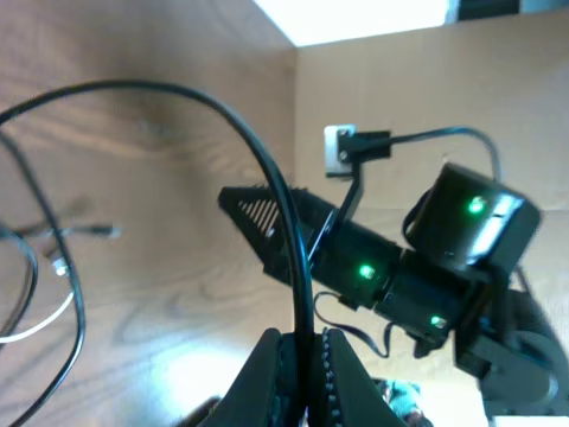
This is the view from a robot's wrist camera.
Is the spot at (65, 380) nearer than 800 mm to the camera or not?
Yes
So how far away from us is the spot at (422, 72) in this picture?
859 mm
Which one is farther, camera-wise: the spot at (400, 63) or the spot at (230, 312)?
The spot at (400, 63)
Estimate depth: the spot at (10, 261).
348 mm
